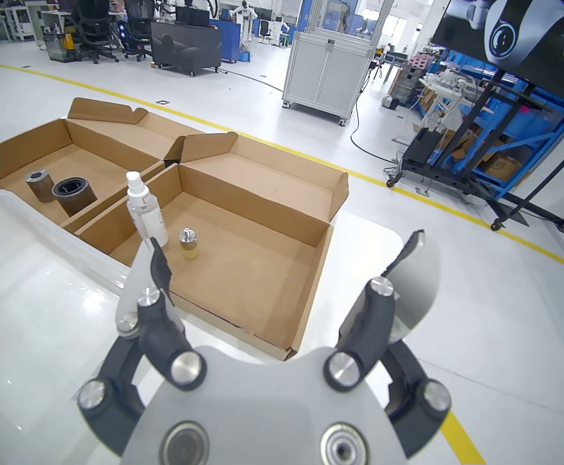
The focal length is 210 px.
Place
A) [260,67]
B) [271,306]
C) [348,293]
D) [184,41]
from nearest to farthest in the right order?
[271,306], [348,293], [184,41], [260,67]

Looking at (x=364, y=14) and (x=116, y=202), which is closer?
(x=116, y=202)

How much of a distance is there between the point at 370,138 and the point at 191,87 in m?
2.293

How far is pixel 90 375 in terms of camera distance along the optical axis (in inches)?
9.11

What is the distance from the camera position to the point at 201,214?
1.374ft

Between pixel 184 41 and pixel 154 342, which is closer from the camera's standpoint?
pixel 154 342

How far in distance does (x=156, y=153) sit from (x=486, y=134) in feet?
7.640

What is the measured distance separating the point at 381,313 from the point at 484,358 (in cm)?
134.6

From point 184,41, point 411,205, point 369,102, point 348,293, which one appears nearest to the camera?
point 348,293

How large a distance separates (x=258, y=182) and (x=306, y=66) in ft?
7.876

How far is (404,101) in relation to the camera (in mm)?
3266

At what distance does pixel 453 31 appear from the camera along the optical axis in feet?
4.103

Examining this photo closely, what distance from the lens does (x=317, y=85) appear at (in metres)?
2.265

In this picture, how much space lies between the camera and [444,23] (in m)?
1.276

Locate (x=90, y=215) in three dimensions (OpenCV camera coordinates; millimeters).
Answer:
(-279, -13, 309)

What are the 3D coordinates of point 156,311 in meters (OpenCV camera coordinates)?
(-0.045, 0.033, 0.079)

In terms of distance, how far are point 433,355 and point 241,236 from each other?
1028mm

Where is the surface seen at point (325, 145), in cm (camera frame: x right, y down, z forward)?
(50.1, -78.4, 206.4)

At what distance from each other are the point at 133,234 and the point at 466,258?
1758 mm

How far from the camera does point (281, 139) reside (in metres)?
1.981

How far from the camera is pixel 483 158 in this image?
1715 millimetres

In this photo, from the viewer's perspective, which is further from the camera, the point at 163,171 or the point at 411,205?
the point at 411,205

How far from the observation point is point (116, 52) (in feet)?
11.087
